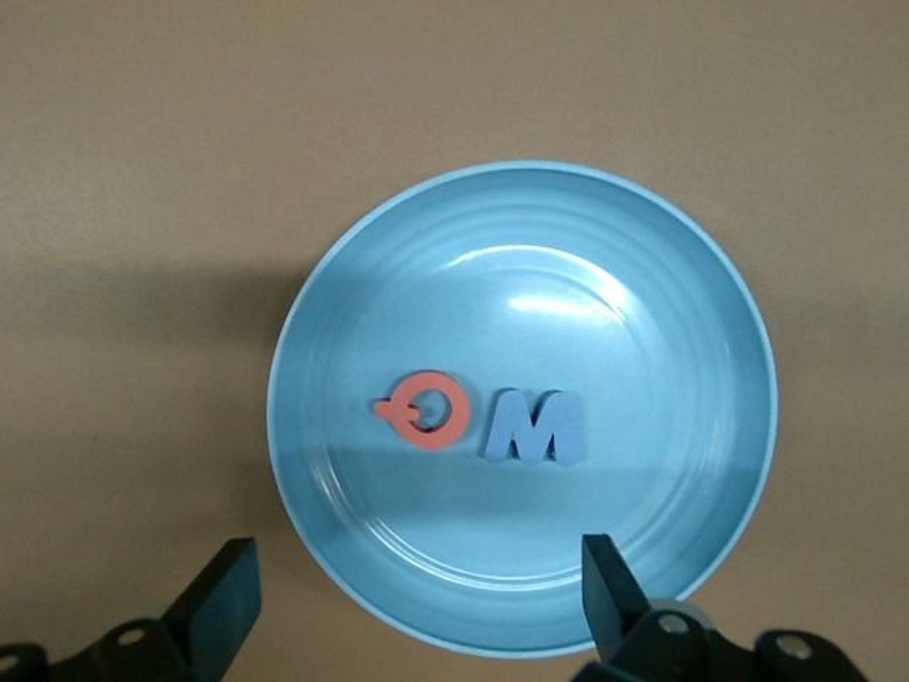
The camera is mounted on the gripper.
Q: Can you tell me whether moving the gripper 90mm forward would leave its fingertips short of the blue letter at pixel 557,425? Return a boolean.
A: False
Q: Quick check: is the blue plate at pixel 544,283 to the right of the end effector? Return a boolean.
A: True
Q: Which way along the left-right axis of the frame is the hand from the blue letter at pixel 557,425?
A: Left.
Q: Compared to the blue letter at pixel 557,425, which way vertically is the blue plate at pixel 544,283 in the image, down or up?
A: Up.
